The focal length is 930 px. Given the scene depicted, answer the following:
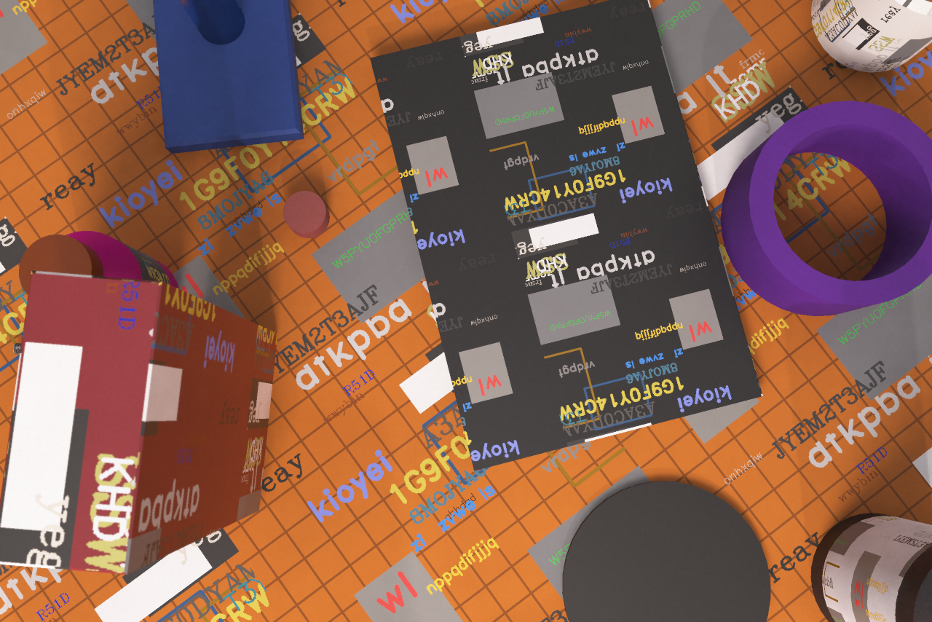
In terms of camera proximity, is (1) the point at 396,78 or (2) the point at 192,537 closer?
(2) the point at 192,537

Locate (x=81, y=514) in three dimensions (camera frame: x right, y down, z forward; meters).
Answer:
(-0.117, 0.062, 0.283)

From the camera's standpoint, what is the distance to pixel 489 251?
475 millimetres

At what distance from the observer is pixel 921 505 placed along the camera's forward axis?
0.474 metres

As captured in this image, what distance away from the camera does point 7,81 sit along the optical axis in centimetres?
49.4

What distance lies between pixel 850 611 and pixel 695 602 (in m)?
0.073

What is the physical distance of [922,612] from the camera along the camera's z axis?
362 millimetres

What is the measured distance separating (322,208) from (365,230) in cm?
2.7

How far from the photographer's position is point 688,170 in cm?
48.0

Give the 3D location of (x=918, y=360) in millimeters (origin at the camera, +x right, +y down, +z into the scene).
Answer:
(235, 25, 482)

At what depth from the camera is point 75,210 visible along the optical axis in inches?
19.16

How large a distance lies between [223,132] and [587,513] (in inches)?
10.59

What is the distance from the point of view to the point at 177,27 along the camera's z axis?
483 mm

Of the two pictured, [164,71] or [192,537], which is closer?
[192,537]

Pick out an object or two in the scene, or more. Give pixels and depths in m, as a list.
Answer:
- cap (306, 214): 0.473 m
- book (563, 231): 0.476 m

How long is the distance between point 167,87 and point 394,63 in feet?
0.386

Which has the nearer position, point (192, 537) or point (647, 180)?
point (192, 537)

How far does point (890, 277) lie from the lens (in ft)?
1.437
